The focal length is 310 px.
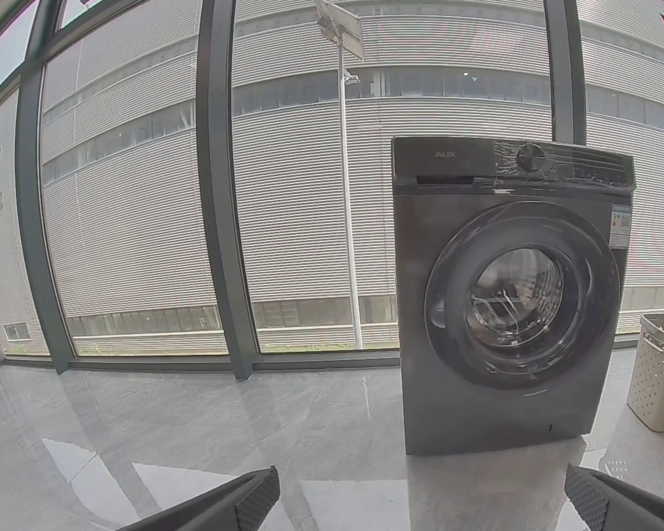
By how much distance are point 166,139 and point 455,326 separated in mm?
1554

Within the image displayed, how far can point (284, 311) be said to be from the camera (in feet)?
4.827

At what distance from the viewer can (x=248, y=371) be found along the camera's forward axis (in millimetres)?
1409

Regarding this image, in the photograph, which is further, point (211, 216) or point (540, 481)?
point (211, 216)

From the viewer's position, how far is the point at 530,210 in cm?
57.0

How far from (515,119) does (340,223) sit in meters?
0.879

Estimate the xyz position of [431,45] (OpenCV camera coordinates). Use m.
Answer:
(0.356, -0.946, 1.131)

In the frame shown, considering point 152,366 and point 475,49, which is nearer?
point 475,49

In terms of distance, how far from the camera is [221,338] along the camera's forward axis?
1.559 metres

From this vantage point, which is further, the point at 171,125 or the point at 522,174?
the point at 171,125

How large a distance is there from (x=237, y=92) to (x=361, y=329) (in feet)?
4.000

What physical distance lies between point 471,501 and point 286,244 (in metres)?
1.204

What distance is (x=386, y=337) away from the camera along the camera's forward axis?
4.553ft

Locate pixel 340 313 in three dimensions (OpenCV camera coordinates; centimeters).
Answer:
(3.4, 22.0, 141.5)

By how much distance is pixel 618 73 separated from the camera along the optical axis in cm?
93.3

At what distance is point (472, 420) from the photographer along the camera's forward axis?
67.9 cm

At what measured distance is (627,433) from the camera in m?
0.572
